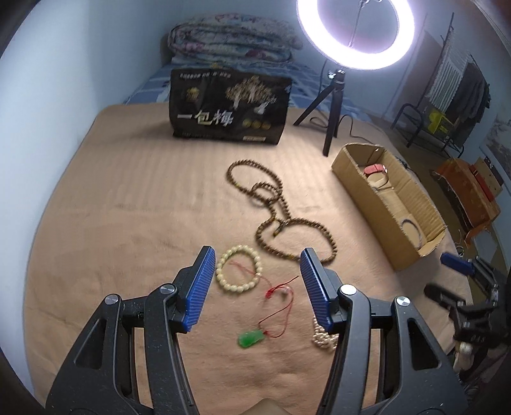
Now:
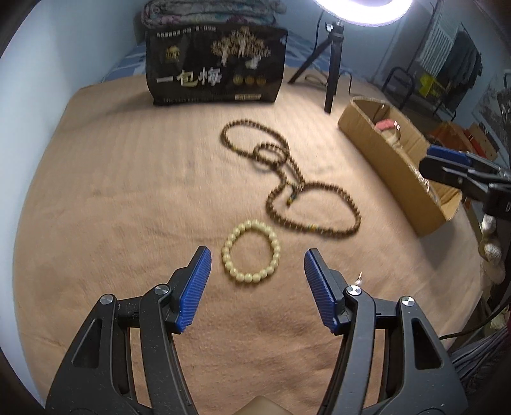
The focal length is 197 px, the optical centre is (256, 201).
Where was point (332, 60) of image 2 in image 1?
[333, 107]
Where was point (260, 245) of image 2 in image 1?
[247, 264]
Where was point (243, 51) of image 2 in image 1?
[252, 98]
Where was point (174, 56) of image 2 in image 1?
[193, 96]
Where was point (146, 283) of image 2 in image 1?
[153, 284]
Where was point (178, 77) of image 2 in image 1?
[196, 116]
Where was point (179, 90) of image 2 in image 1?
[196, 127]
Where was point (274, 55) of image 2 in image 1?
[279, 102]
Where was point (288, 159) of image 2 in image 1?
[280, 197]
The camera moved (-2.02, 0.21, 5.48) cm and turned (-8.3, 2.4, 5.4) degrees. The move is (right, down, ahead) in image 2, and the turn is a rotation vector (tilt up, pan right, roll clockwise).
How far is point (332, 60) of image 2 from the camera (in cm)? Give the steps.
Same point in image 1: (333, 107)
Lens distortion: too large to triangulate
Depth: about 29.9 cm
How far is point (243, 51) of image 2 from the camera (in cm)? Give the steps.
Same point in image 1: (252, 98)
Lens distortion: too large to triangulate
Depth: about 25.3 cm
